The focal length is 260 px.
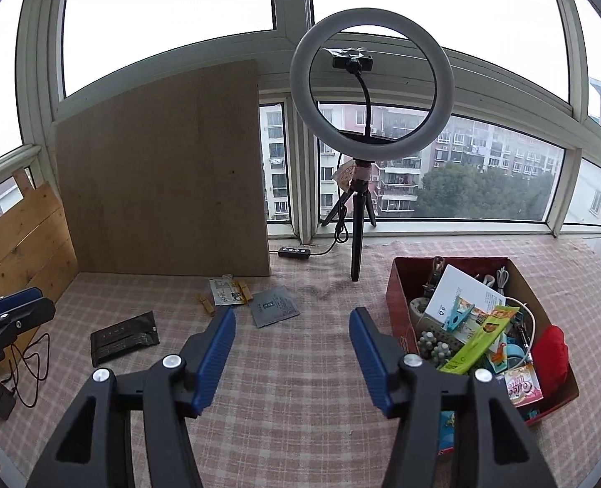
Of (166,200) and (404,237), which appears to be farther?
(404,237)

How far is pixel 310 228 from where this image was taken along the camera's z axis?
57.6 cm

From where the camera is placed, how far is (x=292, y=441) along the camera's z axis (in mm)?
239

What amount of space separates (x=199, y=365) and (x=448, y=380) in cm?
8.5

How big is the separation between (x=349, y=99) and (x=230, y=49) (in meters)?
0.249

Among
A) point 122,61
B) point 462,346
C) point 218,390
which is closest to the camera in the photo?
point 462,346

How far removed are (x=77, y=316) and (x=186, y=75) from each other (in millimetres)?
545

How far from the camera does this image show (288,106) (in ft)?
1.423

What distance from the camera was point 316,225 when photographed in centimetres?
59.7

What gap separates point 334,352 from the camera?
13.77 inches

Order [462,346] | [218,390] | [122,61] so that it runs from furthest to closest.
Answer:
1. [122,61]
2. [218,390]
3. [462,346]

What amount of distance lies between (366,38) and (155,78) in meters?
0.425

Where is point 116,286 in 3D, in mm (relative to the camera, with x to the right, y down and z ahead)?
(-421, 98, 471)

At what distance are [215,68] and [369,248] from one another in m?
0.483

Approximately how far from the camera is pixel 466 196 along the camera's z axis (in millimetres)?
579

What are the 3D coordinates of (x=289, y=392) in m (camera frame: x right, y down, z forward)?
(-0.013, 0.197, 0.299)

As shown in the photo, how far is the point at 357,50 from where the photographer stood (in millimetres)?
343

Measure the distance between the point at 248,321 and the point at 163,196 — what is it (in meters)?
0.286

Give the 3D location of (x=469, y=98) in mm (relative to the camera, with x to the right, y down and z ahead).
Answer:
(350, -297, 376)

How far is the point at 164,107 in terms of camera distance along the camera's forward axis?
372mm

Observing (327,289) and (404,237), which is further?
(404,237)

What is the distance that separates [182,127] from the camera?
389mm
